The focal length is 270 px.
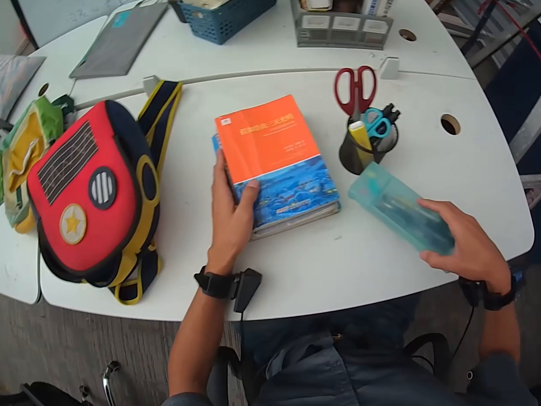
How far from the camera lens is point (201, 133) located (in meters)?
0.51

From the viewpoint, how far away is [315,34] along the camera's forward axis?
540 millimetres

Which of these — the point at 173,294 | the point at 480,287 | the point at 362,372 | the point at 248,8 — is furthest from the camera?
the point at 248,8

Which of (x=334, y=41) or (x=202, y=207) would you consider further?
(x=334, y=41)

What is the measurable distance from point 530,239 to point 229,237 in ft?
2.17

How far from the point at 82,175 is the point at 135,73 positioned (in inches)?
14.13

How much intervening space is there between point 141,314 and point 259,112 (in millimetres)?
435

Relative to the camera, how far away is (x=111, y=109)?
380 mm

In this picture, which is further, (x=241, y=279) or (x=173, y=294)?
(x=173, y=294)

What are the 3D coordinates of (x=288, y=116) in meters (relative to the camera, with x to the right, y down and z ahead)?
(0.030, -0.147, 0.438)

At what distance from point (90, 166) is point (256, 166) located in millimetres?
271

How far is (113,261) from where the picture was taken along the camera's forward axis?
0.34m

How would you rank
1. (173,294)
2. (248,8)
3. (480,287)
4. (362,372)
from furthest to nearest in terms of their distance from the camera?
(248,8)
(173,294)
(362,372)
(480,287)

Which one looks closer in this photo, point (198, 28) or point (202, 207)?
point (202, 207)

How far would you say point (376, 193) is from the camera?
14.94 inches

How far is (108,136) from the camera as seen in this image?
34.3 cm

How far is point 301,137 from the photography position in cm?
42.6

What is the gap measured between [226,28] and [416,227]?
0.60 meters

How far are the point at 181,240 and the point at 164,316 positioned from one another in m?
0.15

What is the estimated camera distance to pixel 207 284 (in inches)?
14.28

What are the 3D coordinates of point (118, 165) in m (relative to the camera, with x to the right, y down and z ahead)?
(-0.223, -0.050, 0.338)

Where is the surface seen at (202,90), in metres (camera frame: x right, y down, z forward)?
(-0.157, -0.248, 0.545)

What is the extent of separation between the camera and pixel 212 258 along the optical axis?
1.240ft
